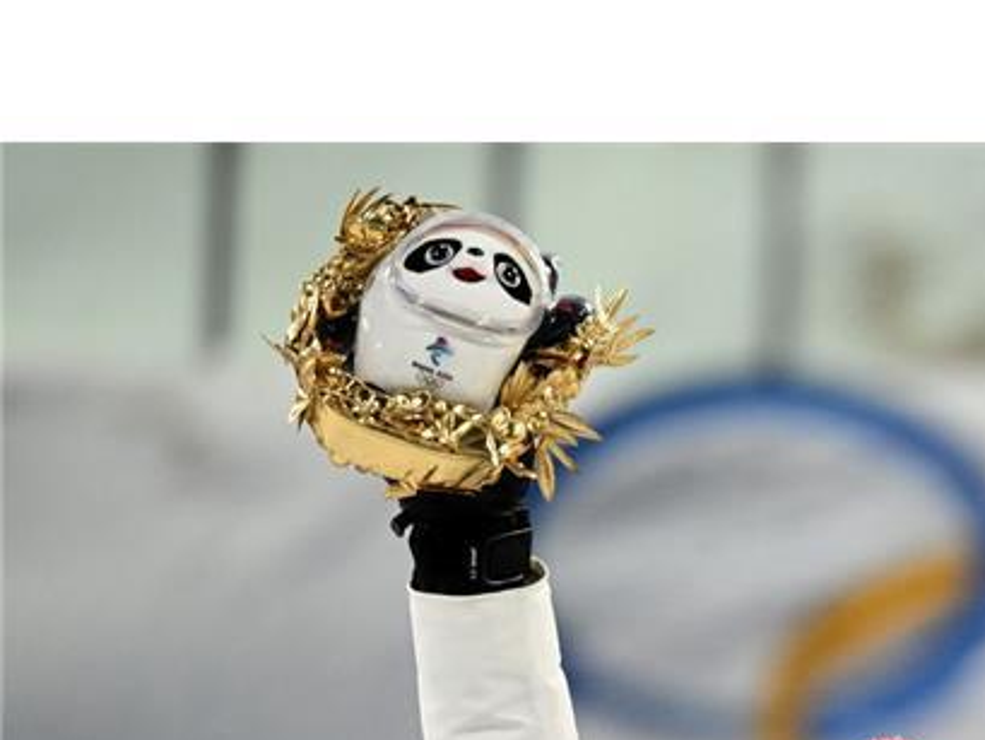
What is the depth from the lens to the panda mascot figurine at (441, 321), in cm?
2818.0
